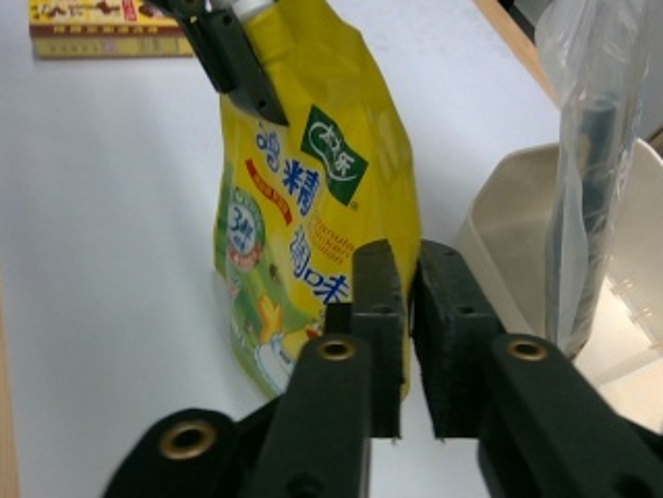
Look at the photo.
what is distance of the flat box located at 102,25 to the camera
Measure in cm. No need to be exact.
It's about 37 cm away.
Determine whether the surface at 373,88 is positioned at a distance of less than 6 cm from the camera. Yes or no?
no
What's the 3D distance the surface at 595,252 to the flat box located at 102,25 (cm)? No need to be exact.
Approximately 39 cm.
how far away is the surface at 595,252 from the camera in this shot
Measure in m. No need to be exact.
The camera is 0.20 m from the surface at 595,252.
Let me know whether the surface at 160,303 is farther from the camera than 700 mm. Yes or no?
no
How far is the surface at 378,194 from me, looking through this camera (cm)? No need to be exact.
I'd say 12 cm.
